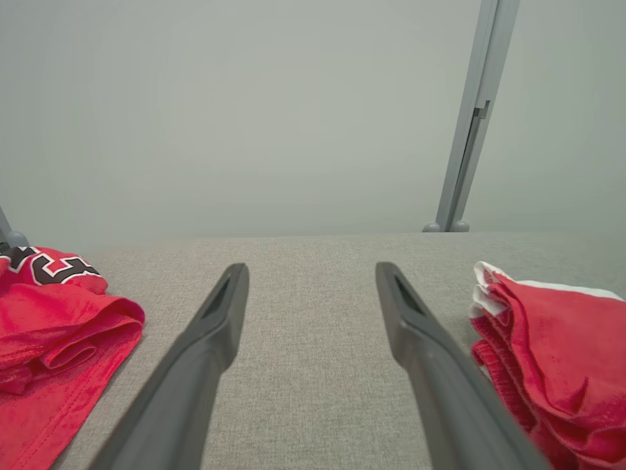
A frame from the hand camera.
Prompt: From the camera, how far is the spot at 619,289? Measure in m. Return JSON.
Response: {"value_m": 0.308}

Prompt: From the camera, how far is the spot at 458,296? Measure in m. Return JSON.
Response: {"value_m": 0.300}

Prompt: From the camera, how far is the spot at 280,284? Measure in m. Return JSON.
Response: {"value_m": 0.326}

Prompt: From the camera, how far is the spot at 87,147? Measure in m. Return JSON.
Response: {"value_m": 0.644}

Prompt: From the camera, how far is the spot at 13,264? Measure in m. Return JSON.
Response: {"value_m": 0.283}

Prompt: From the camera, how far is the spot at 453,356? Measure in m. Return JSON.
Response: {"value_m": 0.068}

